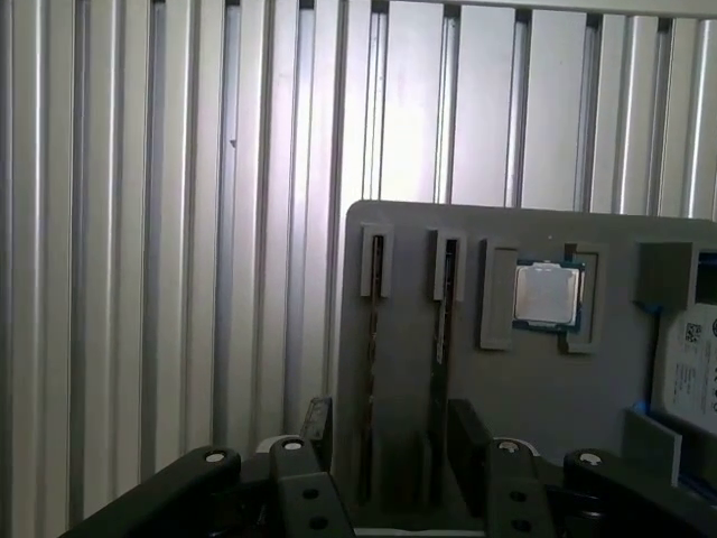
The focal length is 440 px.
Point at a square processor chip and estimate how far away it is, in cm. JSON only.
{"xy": [549, 286], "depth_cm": 23.0}
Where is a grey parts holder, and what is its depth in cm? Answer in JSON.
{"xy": [553, 391], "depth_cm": 24.2}
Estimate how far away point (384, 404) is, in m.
0.240
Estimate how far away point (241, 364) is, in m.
0.247
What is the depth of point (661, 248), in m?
0.222
